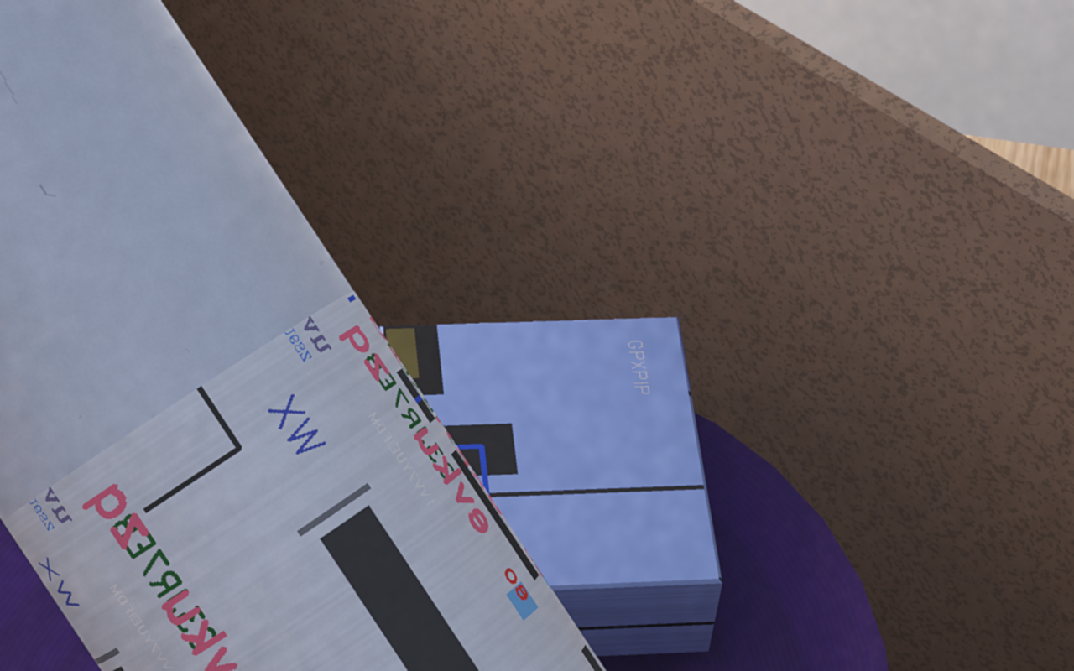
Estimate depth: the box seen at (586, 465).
77 centimeters.
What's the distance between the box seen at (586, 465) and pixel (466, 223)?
18 centimeters.
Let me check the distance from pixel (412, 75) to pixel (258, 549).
30 centimeters.
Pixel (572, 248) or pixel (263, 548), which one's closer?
Pixel (263, 548).
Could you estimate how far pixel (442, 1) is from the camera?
87 centimeters.
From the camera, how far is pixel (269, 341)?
64 centimeters.
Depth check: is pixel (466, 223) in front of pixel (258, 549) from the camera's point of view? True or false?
False.
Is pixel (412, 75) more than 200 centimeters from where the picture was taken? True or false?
False.
